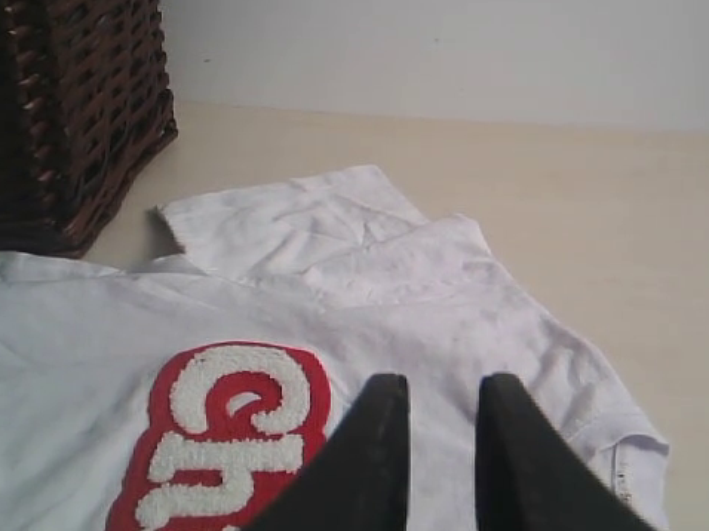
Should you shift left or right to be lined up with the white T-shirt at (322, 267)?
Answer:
Left.
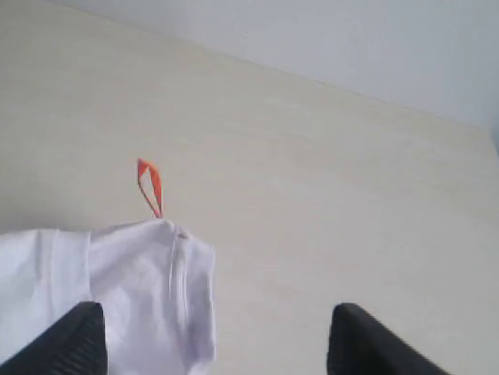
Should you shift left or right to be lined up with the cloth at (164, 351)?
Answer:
Left.
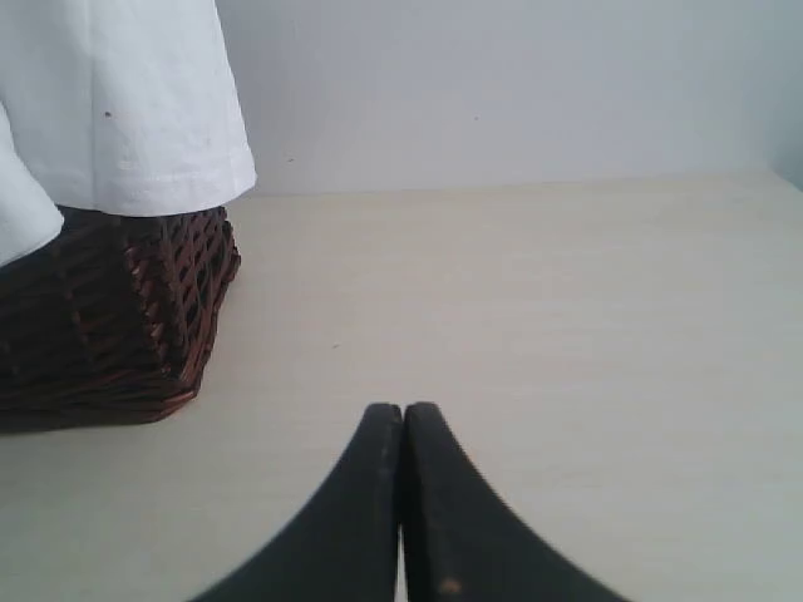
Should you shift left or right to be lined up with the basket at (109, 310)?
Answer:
Left.
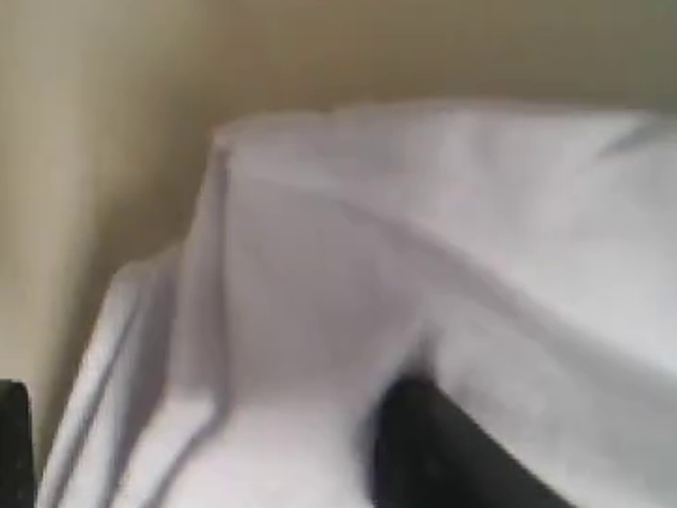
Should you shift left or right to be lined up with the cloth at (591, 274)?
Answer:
Right.
